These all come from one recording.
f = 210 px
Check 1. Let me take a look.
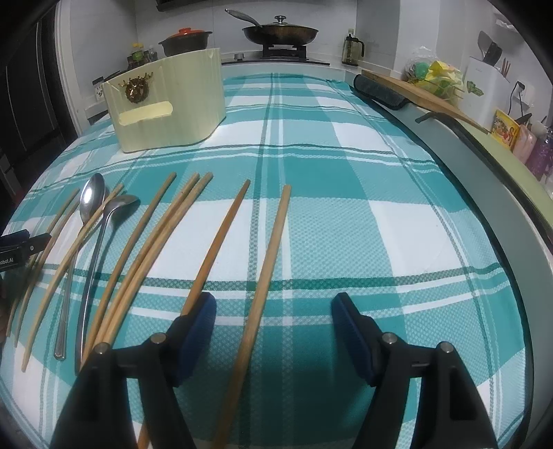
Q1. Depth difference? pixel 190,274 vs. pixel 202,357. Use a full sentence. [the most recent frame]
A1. The range offset of pixel 190,274 beyond pixel 202,357 is 3cm.

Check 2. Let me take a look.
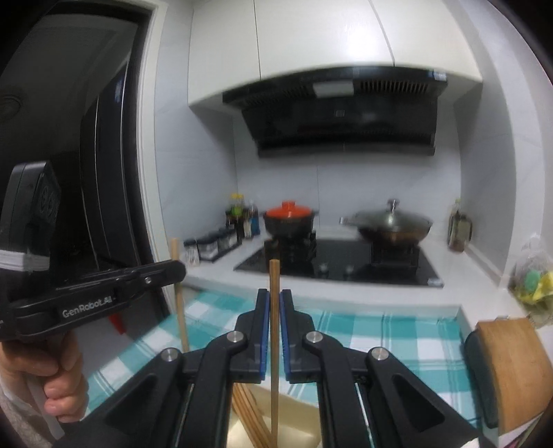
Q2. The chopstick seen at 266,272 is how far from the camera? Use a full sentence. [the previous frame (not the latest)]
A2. The chopstick seen at 266,272 lies at roughly 13cm from the camera.

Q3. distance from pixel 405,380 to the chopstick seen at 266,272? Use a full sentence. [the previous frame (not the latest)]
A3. A straight line from pixel 405,380 to the chopstick seen at 266,272 would be 10cm long.

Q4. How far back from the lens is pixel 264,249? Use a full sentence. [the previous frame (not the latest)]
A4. The depth at pixel 264,249 is 14cm.

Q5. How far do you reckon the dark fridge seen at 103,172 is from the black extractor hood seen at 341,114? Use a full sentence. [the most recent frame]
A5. The 3D distance between the dark fridge seen at 103,172 and the black extractor hood seen at 341,114 comes to 118cm.

